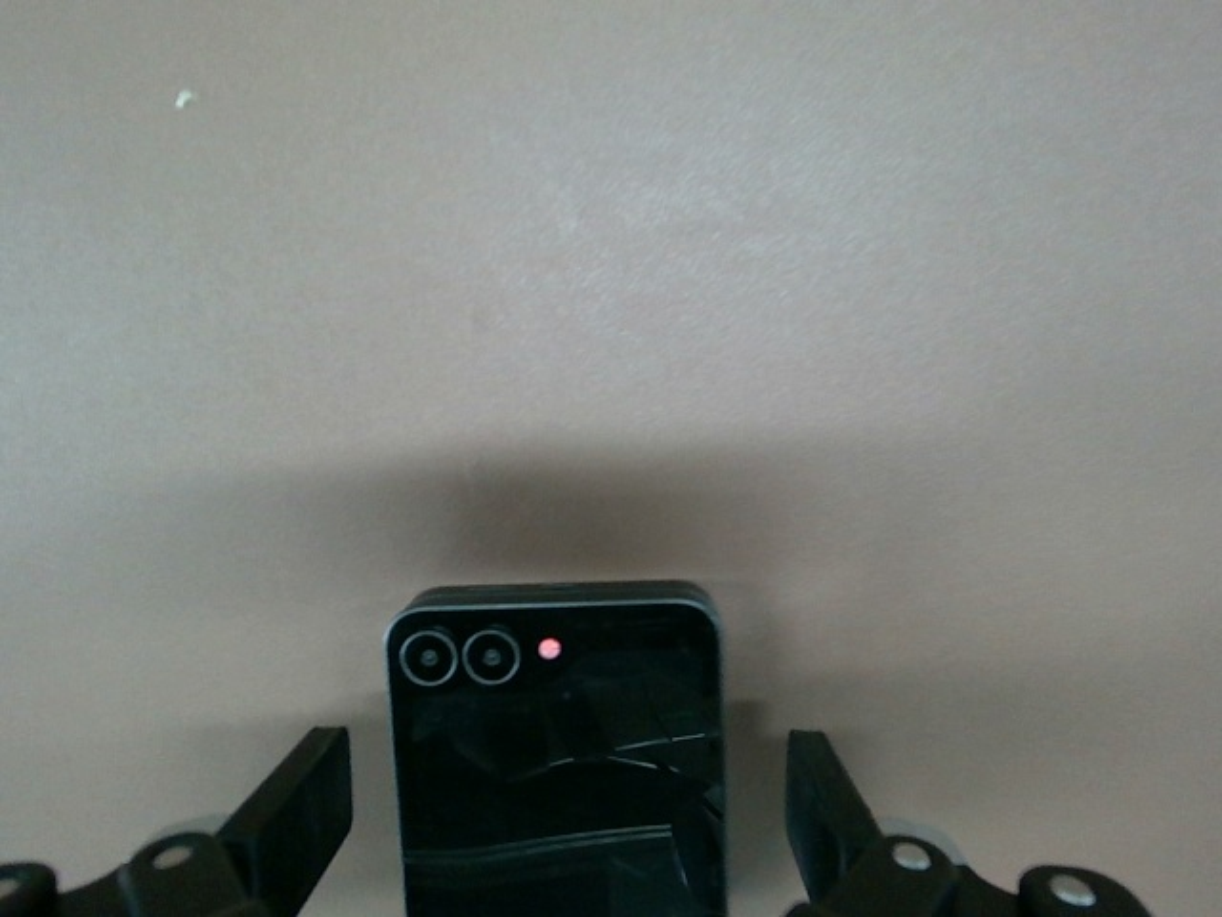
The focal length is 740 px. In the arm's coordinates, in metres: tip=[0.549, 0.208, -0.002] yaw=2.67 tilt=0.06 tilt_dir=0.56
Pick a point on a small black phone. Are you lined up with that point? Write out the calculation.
Small black phone: pixel (558, 707)
Where the gripper would land: (570, 746)
Offset right in the picture: about -0.002 m
Offset up in the picture: about 0.013 m
Picture right, in the arm's axes = (cos(yaw), sin(yaw)) = (cos(2.67), sin(2.67)) = (-0.891, 0.454)
Picture up, in the arm's axes = (-sin(yaw), cos(yaw)) = (-0.454, -0.891)
Move = offset right * picture right + offset up * picture up = -0.002 * (-0.891, 0.454) + 0.013 * (-0.454, -0.891) = (-0.004, -0.012) m
New position = tip + move = (0.549, 0.208) + (-0.004, -0.012) = (0.545, 0.196) m
Distance to move = sqrt((-0.004)^2 + (-0.012)^2) = 0.013 m
Lined up (within 0.02 m)? 0.013 < 0.02, so yes
